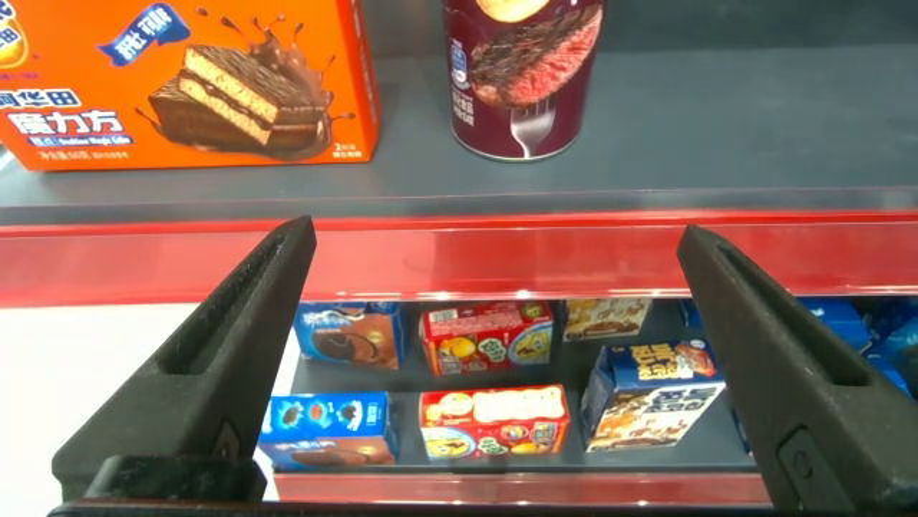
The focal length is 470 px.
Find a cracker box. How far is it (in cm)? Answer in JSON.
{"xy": [479, 422], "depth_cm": 46.8}
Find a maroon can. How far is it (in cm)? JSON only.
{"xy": [521, 40], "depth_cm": 18.4}
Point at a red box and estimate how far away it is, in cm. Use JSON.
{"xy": [479, 336], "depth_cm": 54.3}
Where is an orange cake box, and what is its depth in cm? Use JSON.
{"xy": [180, 84], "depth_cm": 20.0}
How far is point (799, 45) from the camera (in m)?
0.276
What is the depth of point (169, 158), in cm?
22.6
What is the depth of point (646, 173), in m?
0.216
